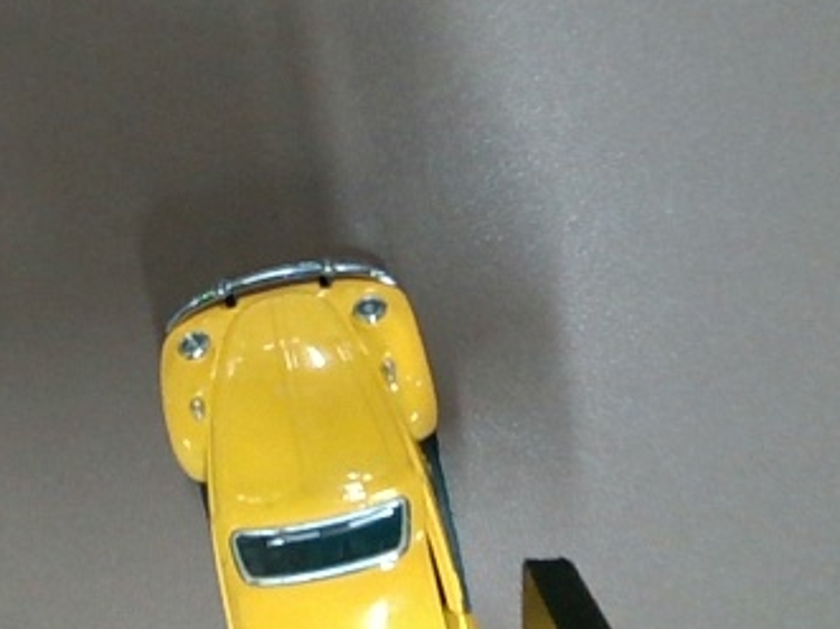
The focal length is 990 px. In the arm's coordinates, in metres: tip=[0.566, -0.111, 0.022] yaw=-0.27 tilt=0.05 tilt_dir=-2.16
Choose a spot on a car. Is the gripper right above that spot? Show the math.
Car: at (331, 582)
Where the gripper would land: (235, 574)
Gap right in the picture ≈ 0.016 m
Gap up in the picture ≈ 0.010 m
Picture right, in the arm's axes = (cos(yaw), sin(yaw)) = (cos(-0.27), sin(-0.27)) = (0.964, -0.267)
Picture up, in the arm's axes = (-sin(yaw), cos(yaw)) = (0.267, 0.964)
Move = gap right × picture right + gap up × picture up = 0.016 × (0.964, -0.267) + 0.010 × (0.267, 0.964) = (0.018, 0.005) m
Target = tip + move = (0.566, -0.111) + (0.018, 0.005) = (0.584, -0.106) m
Distance to move = √(0.018² + 0.005²) = 0.019 m
Lined up (within 0.02 m)? 0.019 < 0.02, so yes
